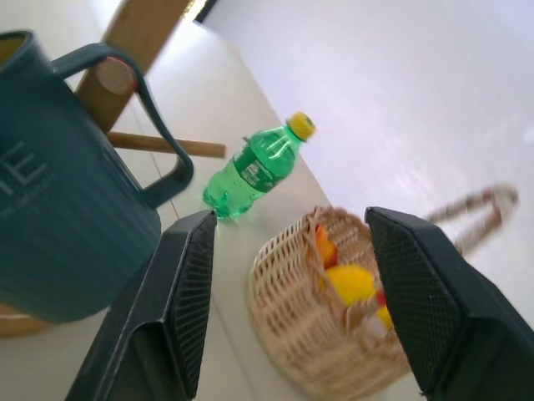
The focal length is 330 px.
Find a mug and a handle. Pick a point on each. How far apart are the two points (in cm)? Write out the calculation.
Mug: at (80, 225), depth ≈ 13.2 cm
Handle: at (78, 60), depth ≈ 12.6 cm
Gap in the image plane ≈ 6.4 cm
Depth gap = 13.2 − 12.6 = 0.6 cm
Straight-line distance = √(gap in the image plane² + depth gap²) = √(6.4² + 0.6²) = 6.4 cm
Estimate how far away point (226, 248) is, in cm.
38.5
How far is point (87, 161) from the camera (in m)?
0.13
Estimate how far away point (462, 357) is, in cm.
6.1
